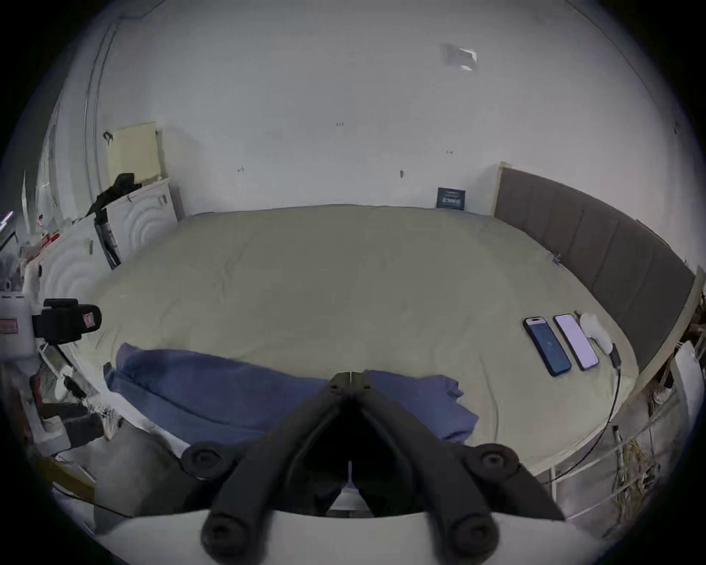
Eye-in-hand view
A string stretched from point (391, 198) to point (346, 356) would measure 1040 mm.
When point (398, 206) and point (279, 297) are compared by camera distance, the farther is point (398, 206).
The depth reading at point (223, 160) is 1022 mm.
